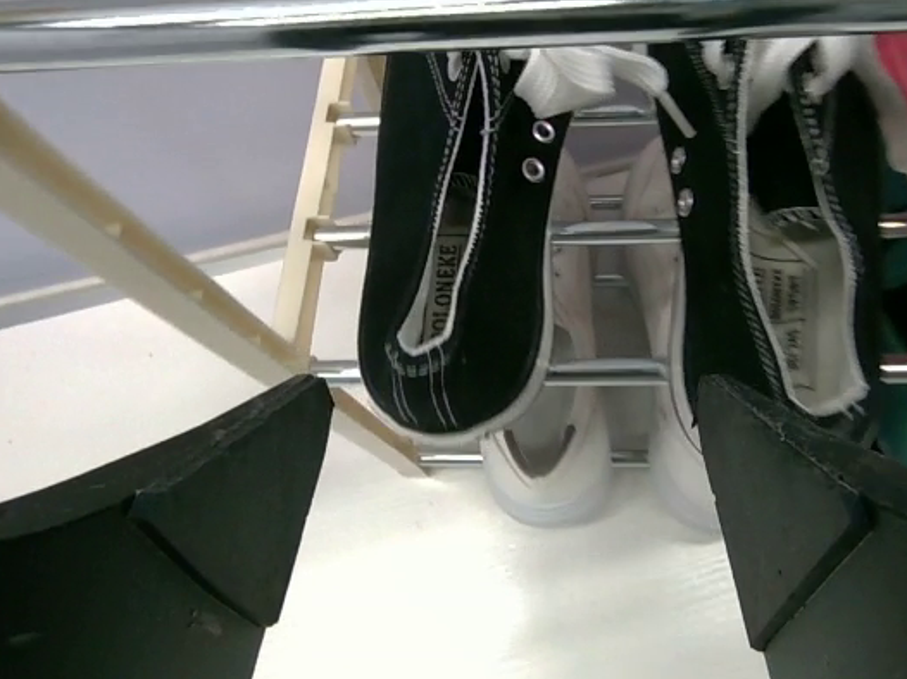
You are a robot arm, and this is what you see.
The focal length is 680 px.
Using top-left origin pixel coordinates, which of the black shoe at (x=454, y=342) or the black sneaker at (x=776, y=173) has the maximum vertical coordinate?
the black shoe
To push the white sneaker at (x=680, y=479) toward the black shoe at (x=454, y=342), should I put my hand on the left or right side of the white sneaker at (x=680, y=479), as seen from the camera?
right
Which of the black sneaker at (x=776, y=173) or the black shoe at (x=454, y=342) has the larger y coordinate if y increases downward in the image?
the black shoe
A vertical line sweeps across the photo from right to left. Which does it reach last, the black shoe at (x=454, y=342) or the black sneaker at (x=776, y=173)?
the black shoe
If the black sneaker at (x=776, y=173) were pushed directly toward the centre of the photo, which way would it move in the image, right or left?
left
